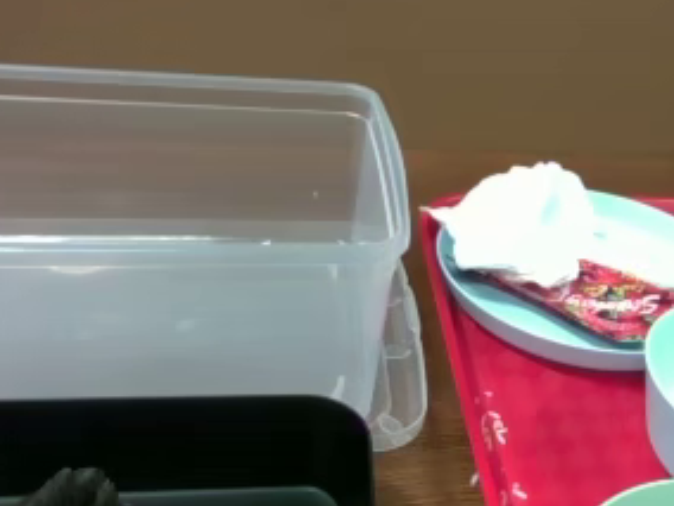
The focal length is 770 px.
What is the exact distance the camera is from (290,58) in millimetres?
590

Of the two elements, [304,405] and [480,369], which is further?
[480,369]

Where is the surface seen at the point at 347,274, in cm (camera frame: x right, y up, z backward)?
(0.5, -0.8, -29.1)

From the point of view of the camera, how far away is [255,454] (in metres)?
0.317

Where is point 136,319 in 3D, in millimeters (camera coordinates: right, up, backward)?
(-70, -24, -298)

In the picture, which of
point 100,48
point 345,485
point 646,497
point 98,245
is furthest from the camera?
point 100,48

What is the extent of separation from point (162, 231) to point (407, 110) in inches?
9.12

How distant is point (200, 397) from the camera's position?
12.14 inches

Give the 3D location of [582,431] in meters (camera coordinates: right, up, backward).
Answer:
(0.114, -0.084, -0.347)

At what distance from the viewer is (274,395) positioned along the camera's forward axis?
30.6cm

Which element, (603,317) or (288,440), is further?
(603,317)

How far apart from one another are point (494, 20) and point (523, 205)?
0.193 meters

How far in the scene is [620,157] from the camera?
0.634 meters

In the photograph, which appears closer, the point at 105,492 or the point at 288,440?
the point at 105,492

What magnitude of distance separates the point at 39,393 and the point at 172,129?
0.576 feet

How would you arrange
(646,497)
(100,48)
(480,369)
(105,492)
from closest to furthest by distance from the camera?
(105,492)
(646,497)
(480,369)
(100,48)

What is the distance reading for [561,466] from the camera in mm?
329

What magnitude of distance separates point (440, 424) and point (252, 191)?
183mm

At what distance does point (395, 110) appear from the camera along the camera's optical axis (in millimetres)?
613

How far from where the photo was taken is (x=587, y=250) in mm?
446

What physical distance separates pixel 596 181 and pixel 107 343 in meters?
0.414

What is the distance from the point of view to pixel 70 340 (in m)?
0.303

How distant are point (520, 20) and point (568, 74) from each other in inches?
2.44
